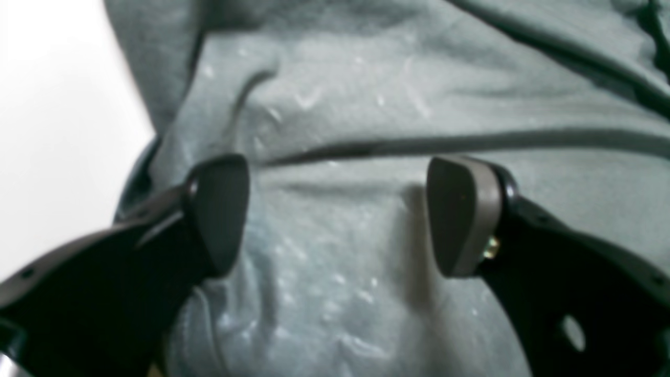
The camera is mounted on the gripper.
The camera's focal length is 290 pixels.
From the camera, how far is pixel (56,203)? Roughly 10.0 cm.
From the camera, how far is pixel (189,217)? Roughly 7.3 cm.
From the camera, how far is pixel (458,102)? Roughly 14.4 cm.
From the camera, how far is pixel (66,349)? Roughly 5.1 cm.
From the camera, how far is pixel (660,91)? Roughly 15.1 cm.
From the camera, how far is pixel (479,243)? Roughly 7.6 cm.
